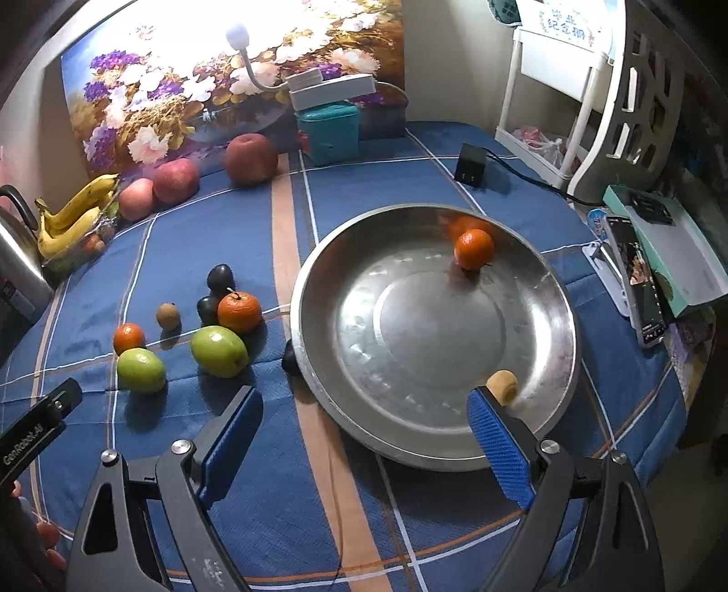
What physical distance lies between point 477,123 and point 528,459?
68.0cm

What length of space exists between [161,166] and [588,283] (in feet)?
2.012

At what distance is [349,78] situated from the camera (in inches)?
11.07

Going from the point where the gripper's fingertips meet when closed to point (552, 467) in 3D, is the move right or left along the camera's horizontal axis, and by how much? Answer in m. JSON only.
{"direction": "right", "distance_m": 0.053}

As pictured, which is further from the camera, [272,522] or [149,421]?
[149,421]

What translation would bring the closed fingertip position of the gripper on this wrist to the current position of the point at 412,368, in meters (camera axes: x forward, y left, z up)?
(0.078, -0.037, -0.006)

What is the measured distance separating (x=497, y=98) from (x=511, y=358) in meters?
0.608

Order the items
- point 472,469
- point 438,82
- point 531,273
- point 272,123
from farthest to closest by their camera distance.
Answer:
point 438,82 > point 272,123 > point 531,273 > point 472,469

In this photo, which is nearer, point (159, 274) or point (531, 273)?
point (531, 273)

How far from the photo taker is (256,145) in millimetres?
303

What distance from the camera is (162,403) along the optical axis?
0.186 meters

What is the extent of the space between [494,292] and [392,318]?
0.104 metres

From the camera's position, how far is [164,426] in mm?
175

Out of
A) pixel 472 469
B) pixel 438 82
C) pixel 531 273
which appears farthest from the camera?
pixel 438 82

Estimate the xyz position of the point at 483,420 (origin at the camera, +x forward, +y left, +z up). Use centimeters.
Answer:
(9.2, -4.5, -4.0)

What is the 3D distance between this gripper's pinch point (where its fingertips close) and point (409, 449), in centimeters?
5.5

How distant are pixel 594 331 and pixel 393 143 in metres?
0.405

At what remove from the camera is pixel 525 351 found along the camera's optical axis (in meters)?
0.208

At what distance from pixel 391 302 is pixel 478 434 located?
6.12 inches

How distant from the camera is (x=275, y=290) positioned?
24.3 cm

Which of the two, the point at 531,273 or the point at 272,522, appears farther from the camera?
the point at 531,273

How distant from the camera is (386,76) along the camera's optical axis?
0.334m

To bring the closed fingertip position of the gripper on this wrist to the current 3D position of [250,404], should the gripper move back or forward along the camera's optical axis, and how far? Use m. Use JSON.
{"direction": "back", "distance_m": 0.033}

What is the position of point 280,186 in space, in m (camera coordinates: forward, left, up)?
(0.335, 0.111, 0.170)

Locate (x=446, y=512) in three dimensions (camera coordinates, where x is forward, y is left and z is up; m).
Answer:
(0.147, -0.056, -0.135)

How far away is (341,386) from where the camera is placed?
0.187 meters

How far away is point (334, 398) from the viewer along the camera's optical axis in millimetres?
167
